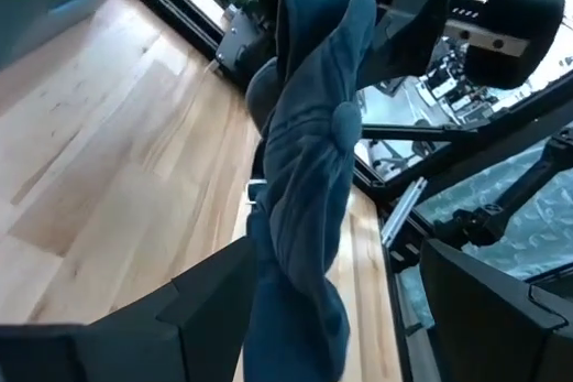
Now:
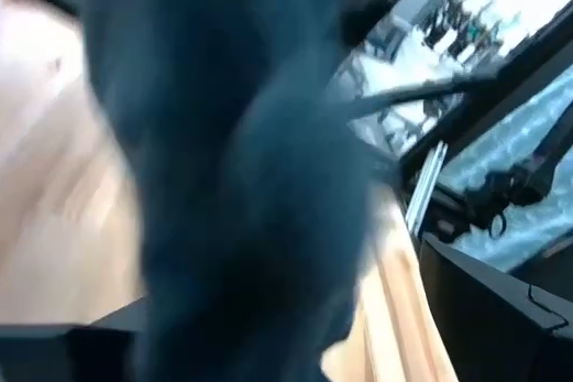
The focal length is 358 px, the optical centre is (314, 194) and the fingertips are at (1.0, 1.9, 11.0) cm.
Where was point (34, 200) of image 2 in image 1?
[127, 150]
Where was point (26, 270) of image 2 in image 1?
[116, 203]
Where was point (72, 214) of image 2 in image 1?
[148, 165]
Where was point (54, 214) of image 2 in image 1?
[138, 163]
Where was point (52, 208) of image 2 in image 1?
[137, 159]
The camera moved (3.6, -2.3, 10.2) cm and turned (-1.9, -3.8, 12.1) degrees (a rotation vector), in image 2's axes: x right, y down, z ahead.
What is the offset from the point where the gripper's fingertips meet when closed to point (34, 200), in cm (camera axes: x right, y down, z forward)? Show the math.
Match in image 1: (127, 150)
Lens distortion: small
Corrected for the turn = (127, 150) rotated by (1.9, 3.8, -12.1) degrees = (150, 176)
Parallax in x = 150 - 34 = 116 px
Pixels from centre = 150 - 314 = -164 px
Depth = (focal length × move right - pixels from centre × move ahead) / parallax = (358 × 3.6 - (-164) × 10.2) / 116 = (1288.8 - (-1672.8)) / 116 = 2961.6 / 116 = 25.5 cm
Right of the camera ≈ -20.2 cm
Down from the camera ≈ 0.5 cm
From the fingertips = (right, down, depth) - fingertips = (-20.2, 0.5, 25.5) - (1.0, 1.9, 11.0) = (-21.2, -1.4, 14.5) cm
Between the fingers? no
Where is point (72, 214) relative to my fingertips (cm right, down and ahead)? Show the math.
Match in image 1: (148, 165)
Lens distortion: small
Corrected for the turn = (148, 165) rotated by (1.9, 3.8, -12.1) degrees = (172, 186)
Parallax in x = 172 - 72 = 100 px
Pixels from centre = 172 - 314 = -142 px
Depth = (focal length × move right - pixels from centre × move ahead) / parallax = (358 × 3.6 - (-142) × 10.2) / 100 = (1288.8 - (-1448.4)) / 100 = 2737.2 / 100 = 27.4 cm
Right of the camera ≈ -18.8 cm
Down from the camera ≈ 1.5 cm
From the fingertips = (right, down, depth) - fingertips = (-18.8, 1.5, 27.4) - (1.0, 1.9, 11.0) = (-19.8, -0.4, 16.4) cm
Between the fingers? no
